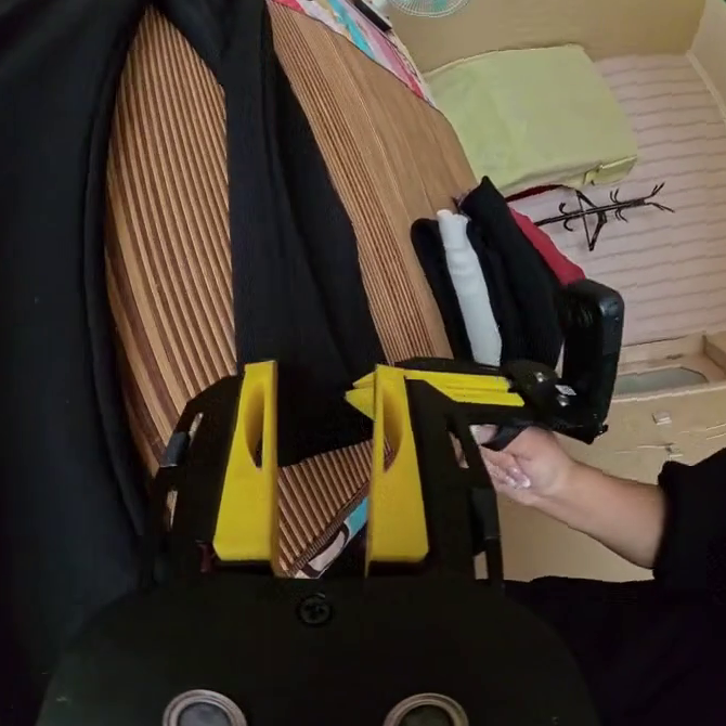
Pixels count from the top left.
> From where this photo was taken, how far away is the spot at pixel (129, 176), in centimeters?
about 16.0cm
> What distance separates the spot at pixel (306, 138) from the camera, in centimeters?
about 32.1cm
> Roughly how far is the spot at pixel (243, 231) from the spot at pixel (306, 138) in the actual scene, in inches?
about 7.8in
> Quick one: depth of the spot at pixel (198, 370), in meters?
about 0.195m
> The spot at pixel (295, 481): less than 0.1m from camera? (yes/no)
no
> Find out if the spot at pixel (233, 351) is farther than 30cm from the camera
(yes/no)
no
